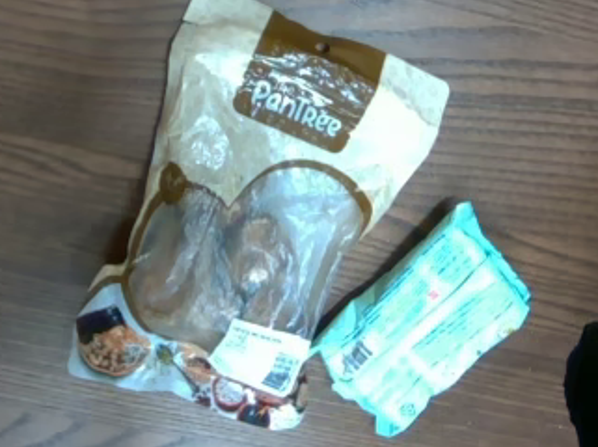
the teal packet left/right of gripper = right
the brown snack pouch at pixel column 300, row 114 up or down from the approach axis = down
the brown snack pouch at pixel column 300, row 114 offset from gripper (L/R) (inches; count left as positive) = -1.3
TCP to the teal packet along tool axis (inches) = 7.6
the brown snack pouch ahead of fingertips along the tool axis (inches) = 9.3
